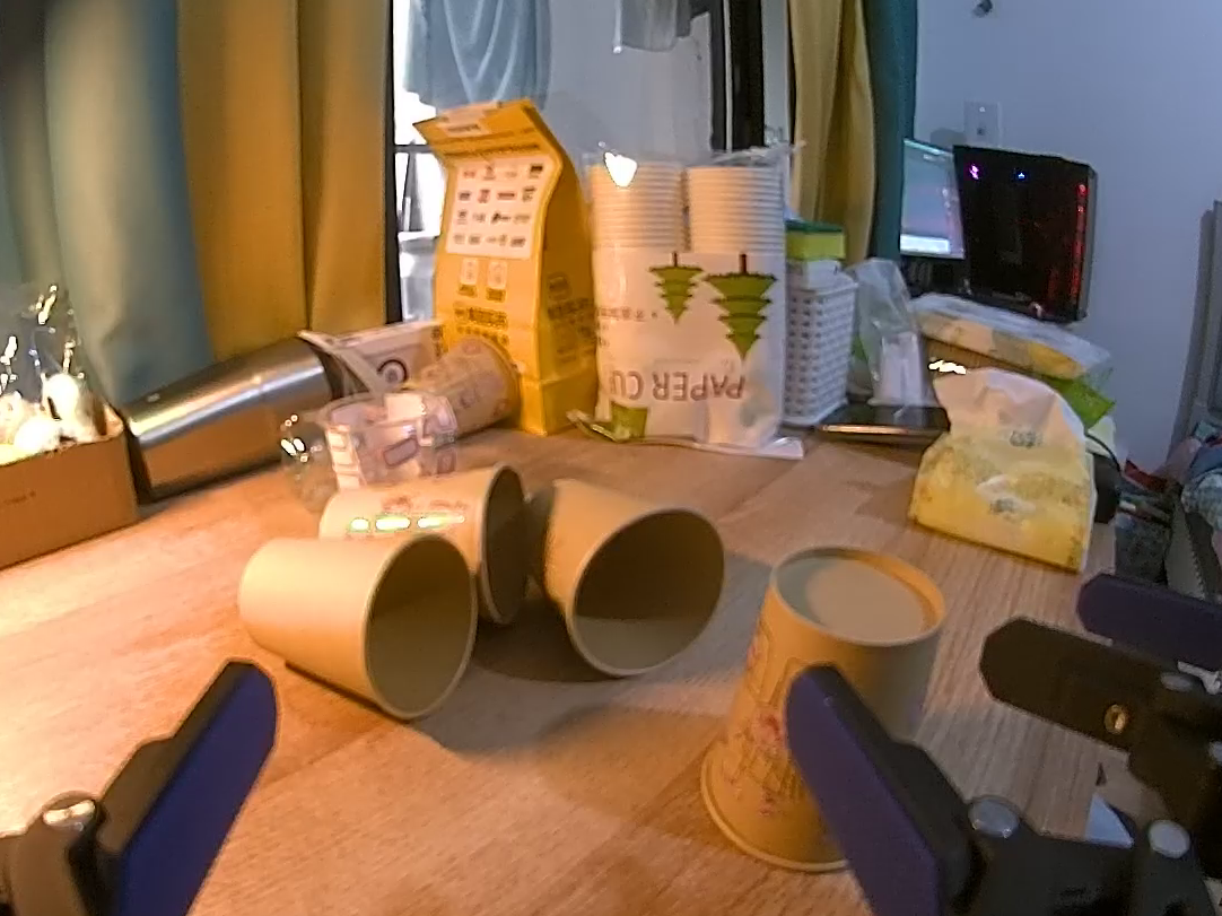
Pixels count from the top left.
Rejecting the object shown higher in the frame, which of the paper cup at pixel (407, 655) or the yellow tissue pack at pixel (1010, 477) would be chosen? the paper cup
Which side edge, left or right, would the yellow tissue pack leave the frame through if it took the shortest horizontal path out? right
If this photo were rotated a quarter turn clockwise, which part would the paper cup end up in, bottom or top? top
Would a gripper entering from the right border of the photo reach the paper cup sooner than one entering from the left border? no
If this image were split down the middle into two tiles, which tile would hold the yellow tissue pack, right or left? right
If you slide a card upward over the picture from the bottom, which of the yellow tissue pack or the paper cup disappears sooner? the paper cup
